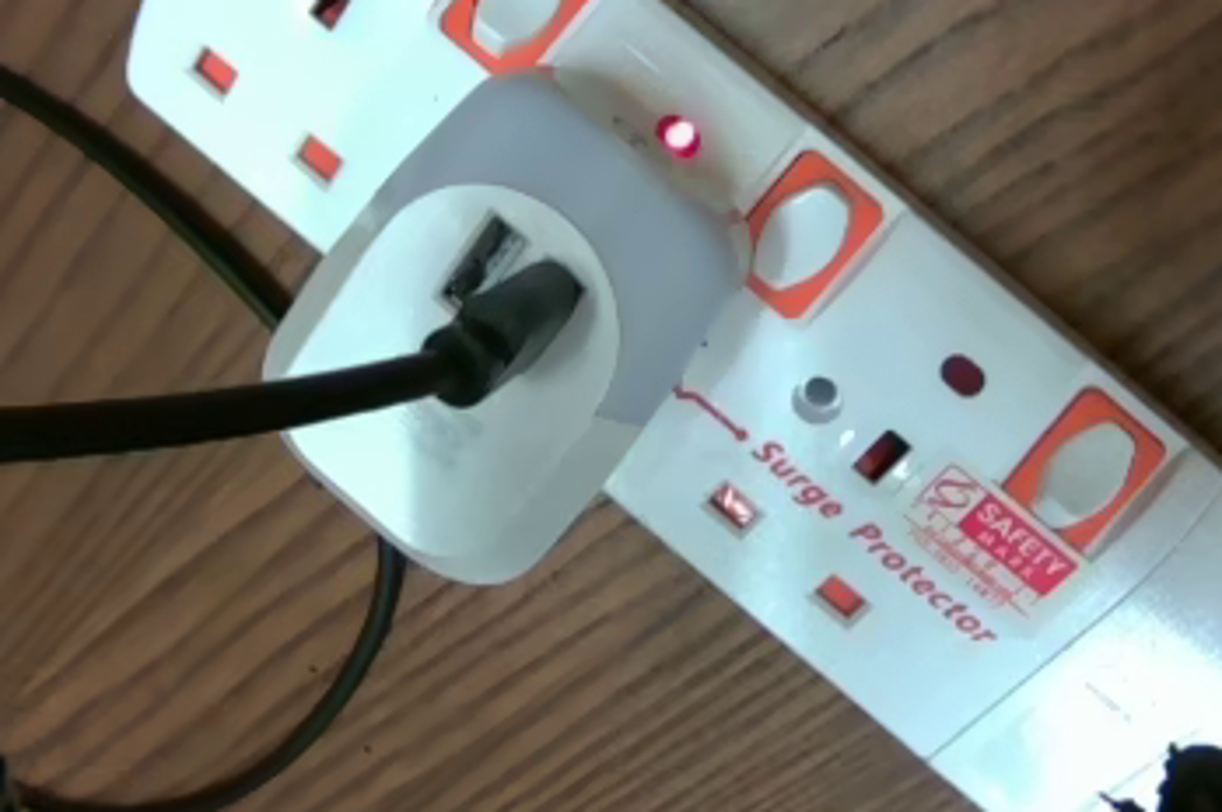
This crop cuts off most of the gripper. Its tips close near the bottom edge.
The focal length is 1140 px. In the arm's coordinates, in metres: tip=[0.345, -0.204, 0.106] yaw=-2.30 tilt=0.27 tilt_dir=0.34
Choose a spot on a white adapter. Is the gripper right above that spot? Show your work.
White adapter: at (519, 190)
Going straight down, the gripper lands at: (741, 446)
Offset right in the image ~ -0.025 m
Offset up in the image ~ 0.042 m
Image right, in the arm's axes = (cos(yaw), sin(yaw)) = (cos(-2.30), sin(-2.30)) = (-0.666, -0.746)
Image up, in the arm's axes = (-sin(yaw), cos(yaw)) = (0.746, -0.666)
Move = offset right * image right + offset up * image up = -0.025 * (-0.666, -0.746) + 0.042 * (0.746, -0.666) = (0.048, -0.009) m
Goal = tip + move = (0.345, -0.204) + (0.048, -0.009) = (0.393, -0.213) m
Length of the move = sqrt(0.048**2 + (-0.009)**2) = 0.049 m
Lined up (within 0.02 m)? 0.049 >= 0.02, so no
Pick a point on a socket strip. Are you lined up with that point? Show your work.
Socket strip: at (908, 474)
Going straight down, the gripper lands at: (741, 446)
Offset right in the image ~ 0.025 m
Offset up in the image ~ -0.003 m
Image right, in the arm's axes = (cos(yaw), sin(yaw)) = (cos(-2.30), sin(-2.30)) = (-0.666, -0.746)
Image up, in the arm's axes = (-sin(yaw), cos(yaw)) = (0.746, -0.666)
Move = offset right * image right + offset up * image up = 0.025 * (-0.666, -0.746) + (-0.003) * (0.746, -0.666) = (-0.019, -0.017) m
Goal = tip + move = (0.345, -0.204) + (-0.019, -0.017) = (0.326, -0.221) m
Length of the move = sqrt((-0.019)**2 + (-0.017)**2) = 0.025 m
Lined up (within 0.02 m)? 0.025 >= 0.02, so no
